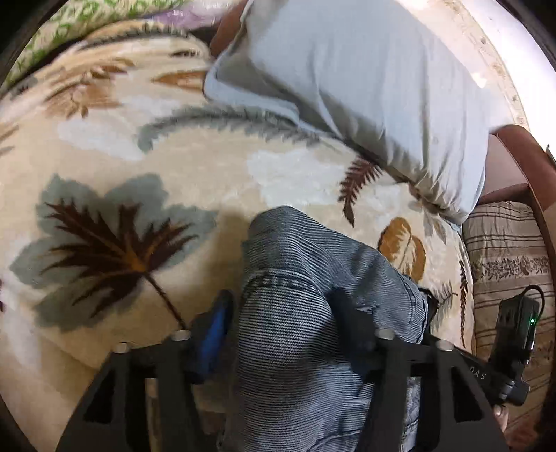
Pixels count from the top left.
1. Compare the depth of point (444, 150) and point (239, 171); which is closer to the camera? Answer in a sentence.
Point (239, 171) sits closer.
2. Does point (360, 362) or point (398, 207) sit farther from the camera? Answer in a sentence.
That's point (398, 207).
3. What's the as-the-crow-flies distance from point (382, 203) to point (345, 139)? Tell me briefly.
Roughly 0.112 meters in a straight line.
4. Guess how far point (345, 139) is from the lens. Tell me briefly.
Around 0.303 meters.
